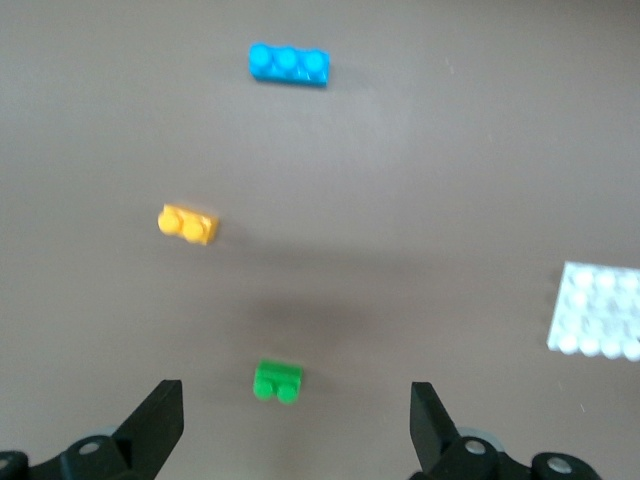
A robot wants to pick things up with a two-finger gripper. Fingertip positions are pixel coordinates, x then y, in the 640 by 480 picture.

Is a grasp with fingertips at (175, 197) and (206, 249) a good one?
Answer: Yes

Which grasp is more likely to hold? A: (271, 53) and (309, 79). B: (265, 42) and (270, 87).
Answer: B

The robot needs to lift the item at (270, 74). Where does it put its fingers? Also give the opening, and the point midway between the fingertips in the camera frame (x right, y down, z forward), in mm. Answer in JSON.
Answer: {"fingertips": [[288, 90], [292, 42]], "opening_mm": 56, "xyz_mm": [-40, -220, 479]}

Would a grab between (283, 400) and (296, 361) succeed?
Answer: Yes

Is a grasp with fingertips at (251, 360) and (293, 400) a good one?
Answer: Yes

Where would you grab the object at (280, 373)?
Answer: [[251, 374], [304, 384]]

